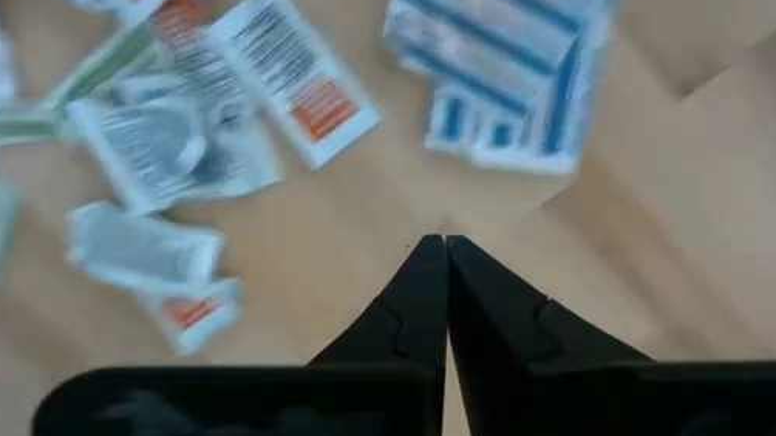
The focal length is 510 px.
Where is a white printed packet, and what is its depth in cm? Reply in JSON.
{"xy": [311, 93], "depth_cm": 18.6}
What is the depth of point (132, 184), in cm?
19.7
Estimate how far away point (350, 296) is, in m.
0.215
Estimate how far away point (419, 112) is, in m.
0.185
